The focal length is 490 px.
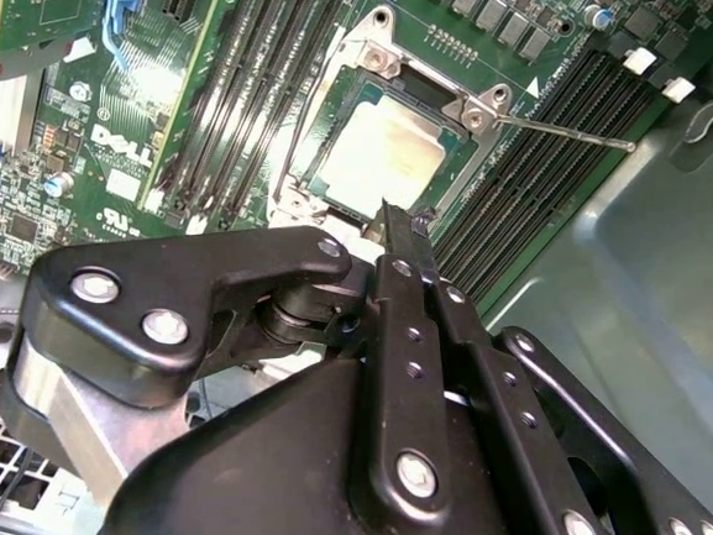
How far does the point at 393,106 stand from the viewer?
0.19 m

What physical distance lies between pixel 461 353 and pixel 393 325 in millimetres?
19

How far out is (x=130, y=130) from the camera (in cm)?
20.5

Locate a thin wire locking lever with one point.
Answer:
[570, 135]

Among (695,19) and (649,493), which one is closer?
(649,493)

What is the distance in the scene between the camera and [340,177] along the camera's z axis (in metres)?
0.21

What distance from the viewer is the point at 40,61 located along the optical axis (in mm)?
153

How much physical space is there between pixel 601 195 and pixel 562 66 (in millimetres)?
62

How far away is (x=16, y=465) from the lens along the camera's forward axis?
0.24 metres

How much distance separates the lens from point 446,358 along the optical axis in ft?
0.35

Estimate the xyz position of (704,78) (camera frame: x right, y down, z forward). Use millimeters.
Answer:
(137, -74, 189)

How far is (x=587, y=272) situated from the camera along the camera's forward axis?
20.5cm

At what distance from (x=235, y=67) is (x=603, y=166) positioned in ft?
0.52

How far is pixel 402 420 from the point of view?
7.0cm

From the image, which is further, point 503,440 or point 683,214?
point 683,214

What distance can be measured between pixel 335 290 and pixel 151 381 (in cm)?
5.0

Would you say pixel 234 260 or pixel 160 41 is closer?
pixel 234 260

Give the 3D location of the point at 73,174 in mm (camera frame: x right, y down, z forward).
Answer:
(-126, -41, 216)
